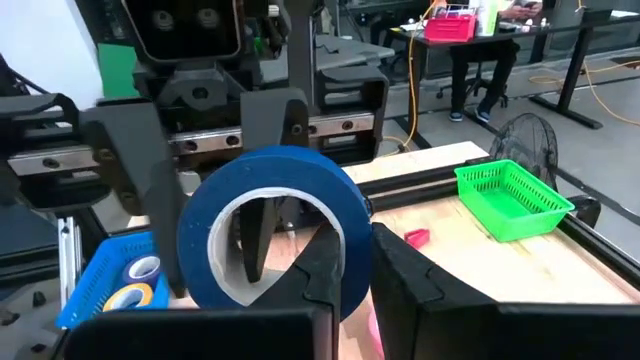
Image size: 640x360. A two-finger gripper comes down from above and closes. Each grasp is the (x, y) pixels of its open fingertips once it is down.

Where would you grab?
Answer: [[402, 248], [435, 232]]

